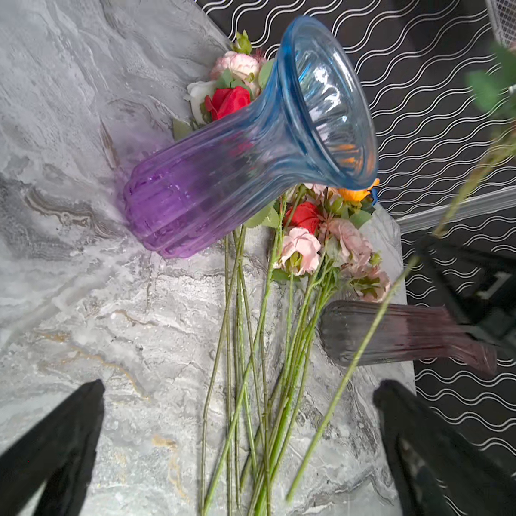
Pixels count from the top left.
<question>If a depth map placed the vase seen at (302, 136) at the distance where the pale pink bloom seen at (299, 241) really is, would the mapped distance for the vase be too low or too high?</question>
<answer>too high</answer>
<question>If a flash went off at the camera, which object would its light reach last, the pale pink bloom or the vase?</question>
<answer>the pale pink bloom</answer>
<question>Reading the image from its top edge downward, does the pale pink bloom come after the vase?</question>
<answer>yes</answer>
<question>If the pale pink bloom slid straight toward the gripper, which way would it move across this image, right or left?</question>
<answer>left</answer>
